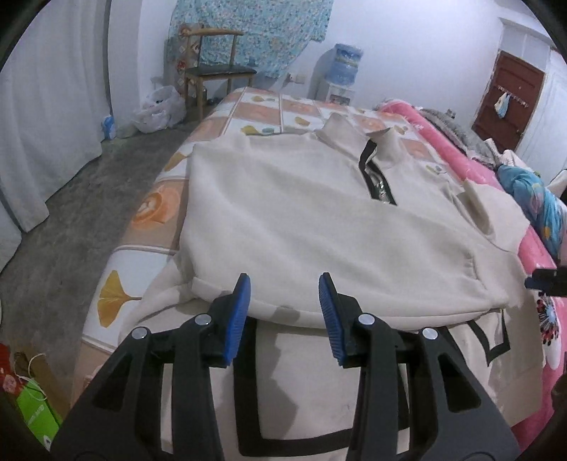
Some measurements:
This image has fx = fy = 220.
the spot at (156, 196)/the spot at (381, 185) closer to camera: The spot at (156, 196).
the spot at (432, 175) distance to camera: 0.353 m.
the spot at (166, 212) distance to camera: 0.192 m.
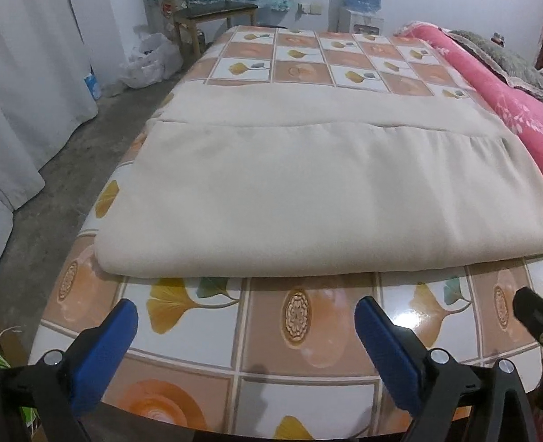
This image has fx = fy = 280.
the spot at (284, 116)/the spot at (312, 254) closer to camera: The spot at (312, 254).
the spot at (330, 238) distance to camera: 0.188 m.
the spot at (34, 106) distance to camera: 0.839 m.
